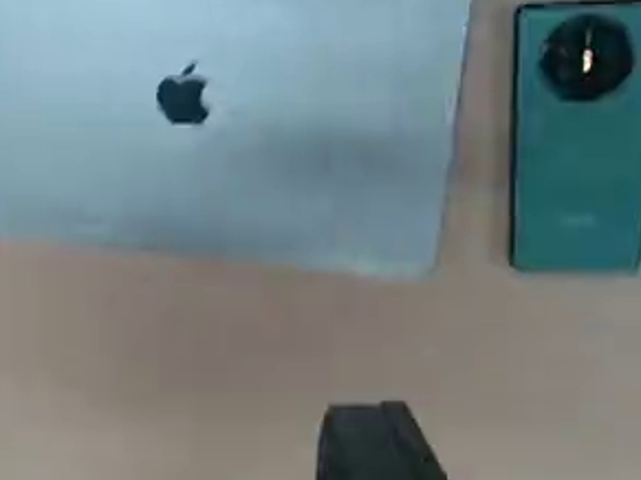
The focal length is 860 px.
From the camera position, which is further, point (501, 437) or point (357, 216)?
point (501, 437)

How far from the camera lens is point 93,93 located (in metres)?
0.483

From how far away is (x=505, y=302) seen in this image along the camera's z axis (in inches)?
21.23

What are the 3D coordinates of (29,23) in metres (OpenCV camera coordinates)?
(-0.167, -0.125, 0.465)

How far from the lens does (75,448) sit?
1.983ft

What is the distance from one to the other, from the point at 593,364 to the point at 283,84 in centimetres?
25.7

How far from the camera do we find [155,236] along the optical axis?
0.523 m

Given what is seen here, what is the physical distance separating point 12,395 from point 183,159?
227 mm

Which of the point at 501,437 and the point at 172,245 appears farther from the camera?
the point at 501,437

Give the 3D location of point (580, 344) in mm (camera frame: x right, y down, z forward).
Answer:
(154, 61, 549)

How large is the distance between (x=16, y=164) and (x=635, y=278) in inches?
14.73

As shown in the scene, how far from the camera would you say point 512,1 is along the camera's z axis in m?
0.461

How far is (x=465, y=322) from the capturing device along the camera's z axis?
0.546 m

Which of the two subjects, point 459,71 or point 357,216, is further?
point 357,216

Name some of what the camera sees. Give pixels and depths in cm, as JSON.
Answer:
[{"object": "laptop", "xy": [192, 78], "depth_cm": 47.6}, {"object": "model phone", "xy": [582, 137], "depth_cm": 48.2}]

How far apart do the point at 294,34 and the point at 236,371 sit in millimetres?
229

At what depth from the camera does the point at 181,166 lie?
50.0cm

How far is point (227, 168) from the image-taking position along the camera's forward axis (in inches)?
19.66
